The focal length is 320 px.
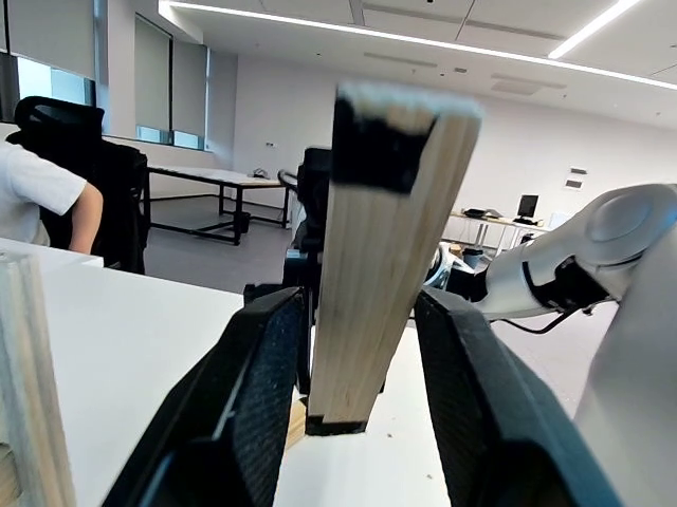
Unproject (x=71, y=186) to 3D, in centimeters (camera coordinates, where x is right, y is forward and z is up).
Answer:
(-78.2, 90.5, 24.7)

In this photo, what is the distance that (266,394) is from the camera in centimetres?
6.7

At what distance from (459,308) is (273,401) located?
5.0cm

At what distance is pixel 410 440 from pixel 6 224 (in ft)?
3.797

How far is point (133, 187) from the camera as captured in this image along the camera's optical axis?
1.099 metres

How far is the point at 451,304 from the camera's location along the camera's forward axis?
8.4 centimetres

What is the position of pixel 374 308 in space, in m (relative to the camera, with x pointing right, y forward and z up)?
(0.008, 0.097, -0.011)

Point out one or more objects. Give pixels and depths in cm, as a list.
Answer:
- leg [386, 264]: 8.7 cm

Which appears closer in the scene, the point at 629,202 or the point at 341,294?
the point at 341,294

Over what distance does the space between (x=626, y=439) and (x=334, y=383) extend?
0.166 meters

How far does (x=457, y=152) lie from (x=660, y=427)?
0.596 feet

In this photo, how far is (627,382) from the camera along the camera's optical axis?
0.178 metres

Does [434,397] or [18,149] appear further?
[18,149]

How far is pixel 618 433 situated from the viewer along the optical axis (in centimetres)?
17.2

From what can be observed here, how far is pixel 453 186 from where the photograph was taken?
7.5 cm

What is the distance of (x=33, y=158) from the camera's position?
855 millimetres

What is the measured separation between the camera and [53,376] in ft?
0.533

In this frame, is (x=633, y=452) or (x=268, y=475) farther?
(x=633, y=452)
